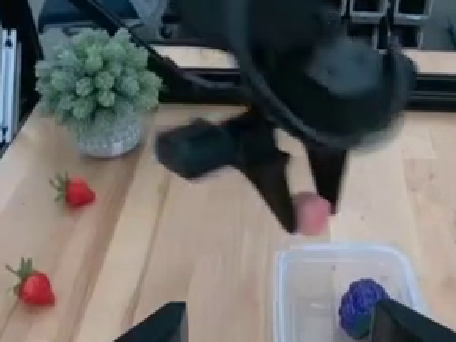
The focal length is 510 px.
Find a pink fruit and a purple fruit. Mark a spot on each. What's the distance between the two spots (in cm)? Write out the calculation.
Pink fruit: pixel (313, 208), depth ≈ 36.7 cm
Purple fruit: pixel (358, 301), depth ≈ 43.3 cm
Offset across the image ≈ 9.0 cm
Depth offset = 43.3 − 36.7 = 6.6 cm
Total distance = √(offset across the image² + depth offset²) = √(9.0² + 6.6²) = 11.2 cm
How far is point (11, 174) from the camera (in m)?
0.64
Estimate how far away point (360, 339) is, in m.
0.45
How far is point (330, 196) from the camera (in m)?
0.37
